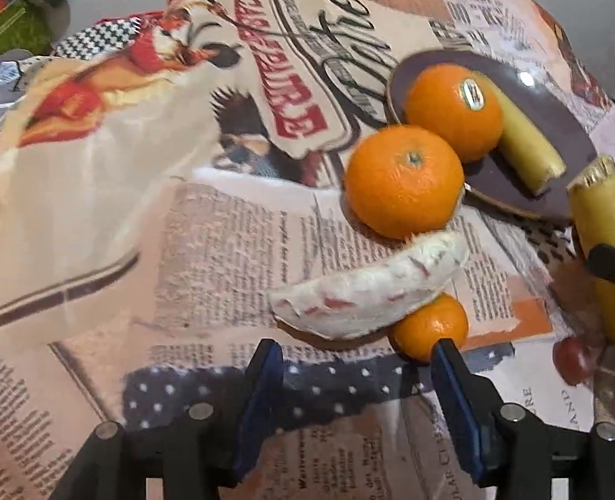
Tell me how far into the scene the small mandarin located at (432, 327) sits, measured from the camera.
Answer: It's about 130 mm away.
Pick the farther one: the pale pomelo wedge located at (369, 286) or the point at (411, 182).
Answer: The more distant is the point at (411, 182).
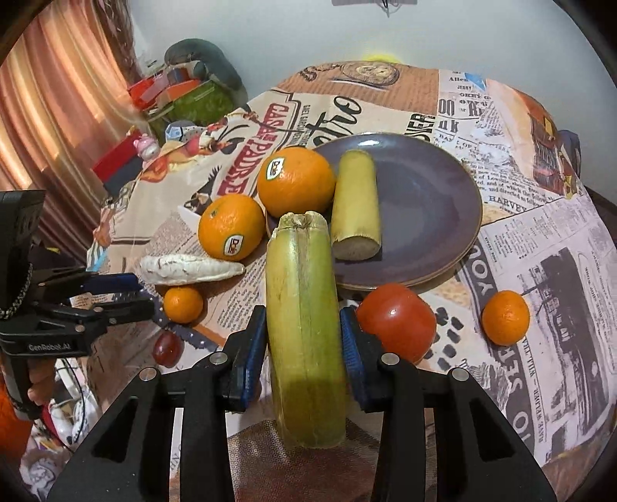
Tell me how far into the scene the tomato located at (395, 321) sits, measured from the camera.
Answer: It's about 104 mm away.
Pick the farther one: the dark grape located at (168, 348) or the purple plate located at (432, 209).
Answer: The more distant is the purple plate.
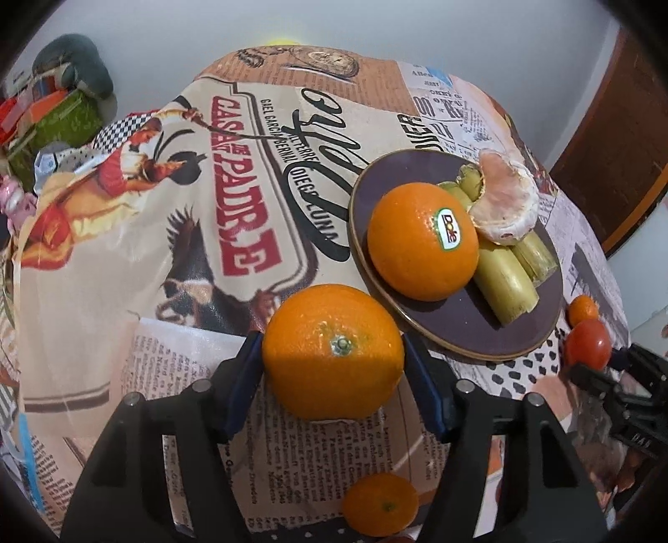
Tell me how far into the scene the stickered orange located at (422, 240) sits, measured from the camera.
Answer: It's about 110 mm away.
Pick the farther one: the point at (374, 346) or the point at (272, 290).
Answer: The more distant is the point at (272, 290).
